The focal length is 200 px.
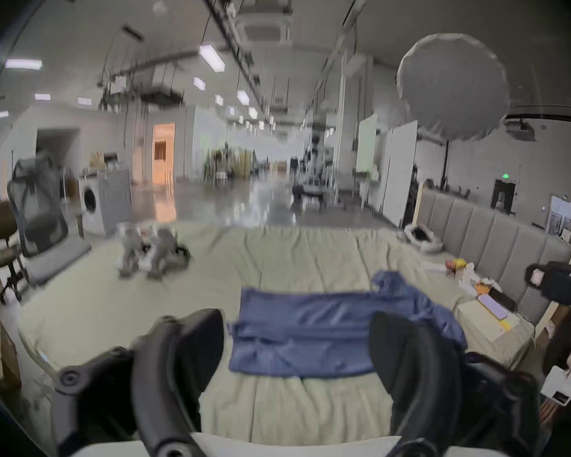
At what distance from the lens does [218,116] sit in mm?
6760

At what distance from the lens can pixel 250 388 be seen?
0.298m

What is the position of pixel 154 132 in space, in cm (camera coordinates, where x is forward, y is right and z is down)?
(579.1, -501.2, -356.5)

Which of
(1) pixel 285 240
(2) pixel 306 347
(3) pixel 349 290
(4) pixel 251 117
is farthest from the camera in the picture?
(4) pixel 251 117

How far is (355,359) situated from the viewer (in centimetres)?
36.9

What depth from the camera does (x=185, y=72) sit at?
17.100 ft

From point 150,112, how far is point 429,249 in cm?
888.6

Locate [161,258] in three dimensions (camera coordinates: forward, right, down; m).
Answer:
(0.658, -0.478, 0.116)

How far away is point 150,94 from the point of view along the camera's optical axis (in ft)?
14.521

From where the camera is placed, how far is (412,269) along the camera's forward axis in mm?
767

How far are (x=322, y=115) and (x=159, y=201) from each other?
621.4 centimetres

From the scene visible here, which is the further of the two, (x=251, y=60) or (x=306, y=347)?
(x=251, y=60)

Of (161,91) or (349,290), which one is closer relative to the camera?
(349,290)

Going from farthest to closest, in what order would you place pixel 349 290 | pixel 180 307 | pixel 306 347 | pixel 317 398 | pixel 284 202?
pixel 284 202 → pixel 349 290 → pixel 180 307 → pixel 306 347 → pixel 317 398

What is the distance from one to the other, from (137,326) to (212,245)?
0.556 m

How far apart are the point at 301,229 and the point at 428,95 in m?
1.272

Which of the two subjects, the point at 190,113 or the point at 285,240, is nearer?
the point at 285,240

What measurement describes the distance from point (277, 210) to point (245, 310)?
3.162 metres

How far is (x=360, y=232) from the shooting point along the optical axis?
1217 mm

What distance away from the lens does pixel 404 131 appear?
102.74 inches

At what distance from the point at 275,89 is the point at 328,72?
7.359 feet

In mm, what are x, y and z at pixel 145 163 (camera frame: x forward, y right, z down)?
(6012, -5375, -2436)

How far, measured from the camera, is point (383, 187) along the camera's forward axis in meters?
3.574
